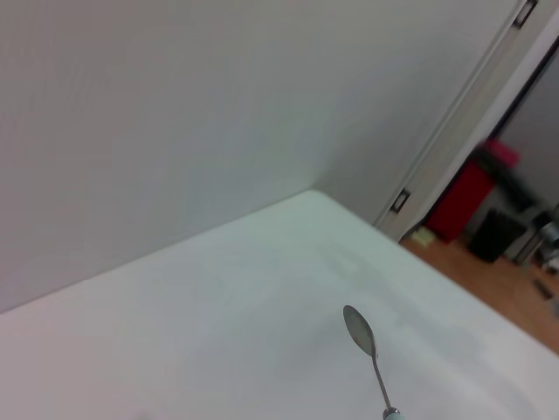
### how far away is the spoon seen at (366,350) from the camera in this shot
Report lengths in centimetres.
~59.9 centimetres

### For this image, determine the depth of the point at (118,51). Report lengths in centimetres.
~35.6 centimetres

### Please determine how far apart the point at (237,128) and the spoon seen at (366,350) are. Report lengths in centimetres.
~28.5 centimetres

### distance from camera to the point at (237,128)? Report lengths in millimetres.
~553 millimetres

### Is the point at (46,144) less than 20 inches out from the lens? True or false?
true

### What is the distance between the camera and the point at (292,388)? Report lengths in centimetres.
~50.1 centimetres

